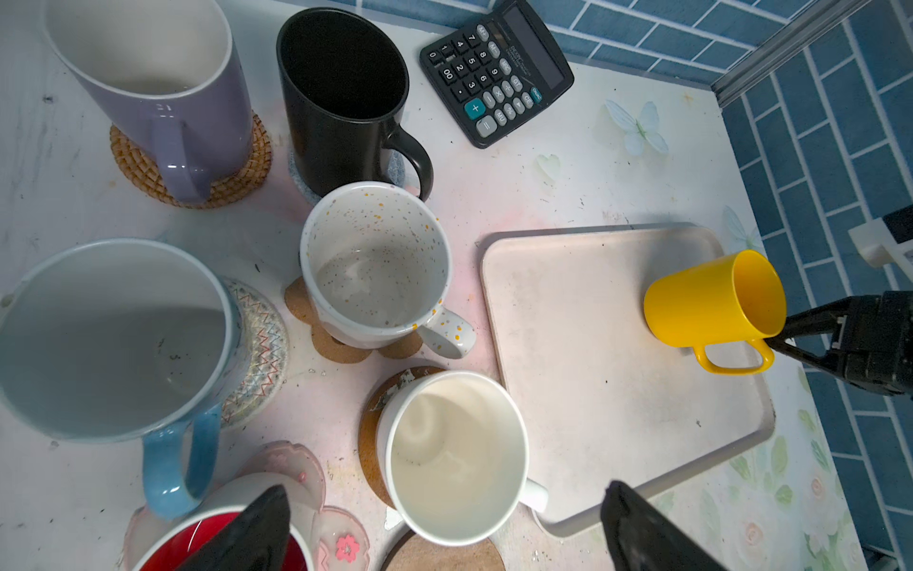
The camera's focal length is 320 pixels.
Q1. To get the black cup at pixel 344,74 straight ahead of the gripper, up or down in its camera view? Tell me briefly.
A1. It's up.

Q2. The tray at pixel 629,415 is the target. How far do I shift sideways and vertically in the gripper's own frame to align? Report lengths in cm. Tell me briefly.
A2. Move 20.9 cm right and 17.0 cm down.

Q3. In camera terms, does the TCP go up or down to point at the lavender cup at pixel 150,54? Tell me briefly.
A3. Up, in the image.

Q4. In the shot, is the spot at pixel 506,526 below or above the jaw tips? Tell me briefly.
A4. The spot at pixel 506,526 appears below the jaw tips in the shot.

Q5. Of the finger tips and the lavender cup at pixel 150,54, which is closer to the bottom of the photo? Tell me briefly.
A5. The finger tips are closer to the bottom edge than the lavender cup at pixel 150,54.

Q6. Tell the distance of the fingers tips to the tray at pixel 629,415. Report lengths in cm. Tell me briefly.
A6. roughly 33.9 cm

